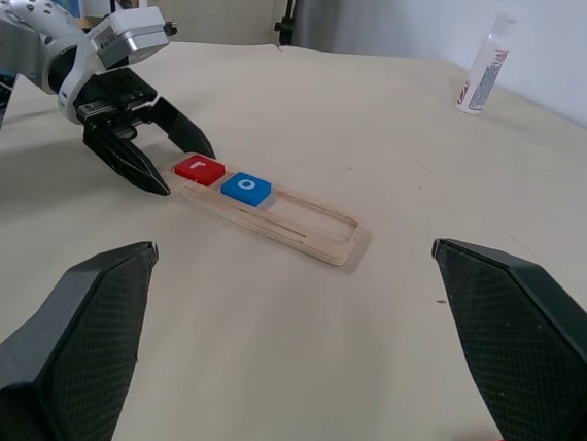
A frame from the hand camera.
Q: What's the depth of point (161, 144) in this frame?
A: 386mm
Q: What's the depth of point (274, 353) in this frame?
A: 219mm
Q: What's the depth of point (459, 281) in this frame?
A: 93mm
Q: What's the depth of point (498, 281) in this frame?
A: 77mm
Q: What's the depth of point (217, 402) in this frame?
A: 189mm
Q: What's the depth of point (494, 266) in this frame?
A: 79mm
